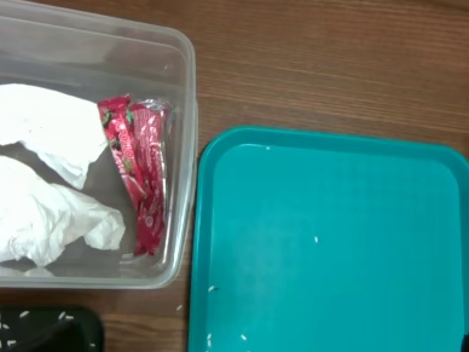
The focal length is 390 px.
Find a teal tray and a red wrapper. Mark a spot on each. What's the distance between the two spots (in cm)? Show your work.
Teal tray: at (339, 250), depth ~ 39.4 cm
Red wrapper: at (137, 121), depth ~ 33.4 cm
Difference in the image plane ~ 21.6 cm
Depth difference = 39.4 - 33.4 = 6.0 cm
Total distance = sqrt(difference in the image plane**2 + depth difference**2) = sqrt(21.6**2 + 6.0**2) = 22.4 cm
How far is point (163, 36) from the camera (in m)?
0.28
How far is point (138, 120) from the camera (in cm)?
33.4
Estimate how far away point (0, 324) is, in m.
0.32
